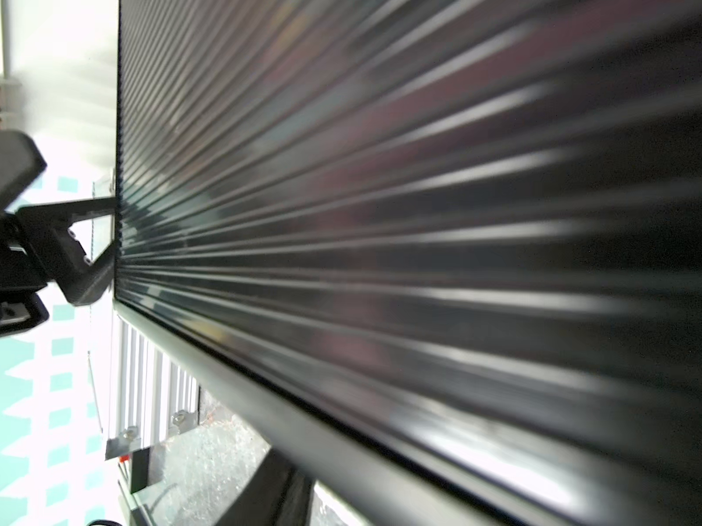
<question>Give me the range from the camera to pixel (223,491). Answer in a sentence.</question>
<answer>Looking through the camera, pixel (223,491) is about 23.5 cm away.</answer>
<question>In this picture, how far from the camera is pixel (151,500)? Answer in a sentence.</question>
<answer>The depth of pixel (151,500) is 41.7 cm.</answer>
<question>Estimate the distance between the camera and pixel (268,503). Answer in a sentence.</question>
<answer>As far as I can tell, pixel (268,503) is 6.3 cm from the camera.</answer>
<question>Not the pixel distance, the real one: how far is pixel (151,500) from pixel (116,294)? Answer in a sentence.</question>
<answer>The segment joining pixel (151,500) and pixel (116,294) has a length of 39.0 cm.</answer>
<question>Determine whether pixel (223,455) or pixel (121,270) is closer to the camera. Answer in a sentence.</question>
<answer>Of pixel (223,455) and pixel (121,270), nearest the camera position is pixel (121,270).</answer>
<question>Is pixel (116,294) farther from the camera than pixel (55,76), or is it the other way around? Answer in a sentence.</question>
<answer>Measured from the camera, the farther of pixel (116,294) and pixel (55,76) is pixel (55,76).</answer>
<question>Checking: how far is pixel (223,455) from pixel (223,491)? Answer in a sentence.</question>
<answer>The 3D distance between pixel (223,455) and pixel (223,491) comes to 2.5 cm.</answer>
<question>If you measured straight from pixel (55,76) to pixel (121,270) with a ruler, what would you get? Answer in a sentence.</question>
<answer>The straight-line distance between pixel (55,76) and pixel (121,270) is 24.9 cm.</answer>
